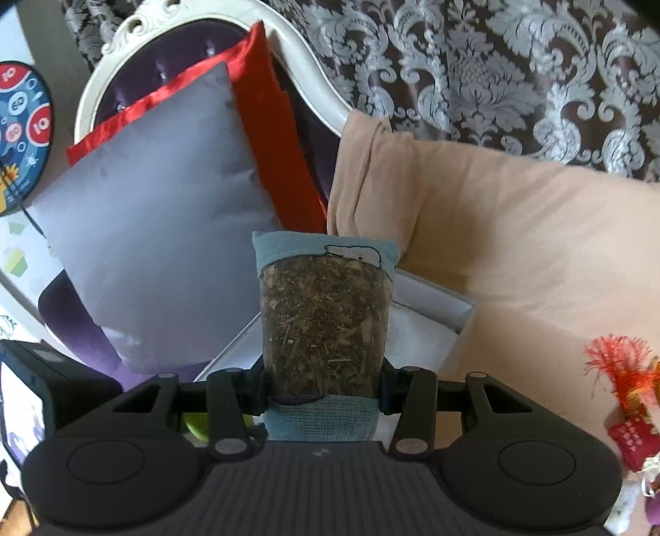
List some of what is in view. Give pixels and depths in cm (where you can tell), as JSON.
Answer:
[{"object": "box", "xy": [433, 313], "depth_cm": 32.3}, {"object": "orange feather toy", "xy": [623, 371]}, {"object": "beige pillow", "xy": [516, 231], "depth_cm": 32.8}, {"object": "red cushion", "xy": [268, 136], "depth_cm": 37.9}]

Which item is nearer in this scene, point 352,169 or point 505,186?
point 505,186

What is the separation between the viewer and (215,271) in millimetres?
395

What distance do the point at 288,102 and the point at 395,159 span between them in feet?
0.587

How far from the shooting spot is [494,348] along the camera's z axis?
1.131 ft

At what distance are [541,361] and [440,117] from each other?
14.29 inches

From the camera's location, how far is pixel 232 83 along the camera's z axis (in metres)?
0.311

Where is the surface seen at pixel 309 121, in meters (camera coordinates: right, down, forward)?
(-0.015, -0.261, 0.420)

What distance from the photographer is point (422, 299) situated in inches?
12.87

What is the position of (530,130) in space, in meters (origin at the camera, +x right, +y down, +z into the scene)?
(0.261, -0.199, 0.272)

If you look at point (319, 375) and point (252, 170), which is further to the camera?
point (252, 170)

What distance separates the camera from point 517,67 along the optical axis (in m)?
0.216

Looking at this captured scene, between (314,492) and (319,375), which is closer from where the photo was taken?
(314,492)

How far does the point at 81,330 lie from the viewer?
50.2 centimetres

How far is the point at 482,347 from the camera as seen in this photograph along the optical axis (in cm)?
35.2

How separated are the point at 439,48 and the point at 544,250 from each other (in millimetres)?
287

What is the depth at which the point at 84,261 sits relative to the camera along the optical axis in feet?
1.144

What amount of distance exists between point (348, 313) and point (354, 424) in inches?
1.57
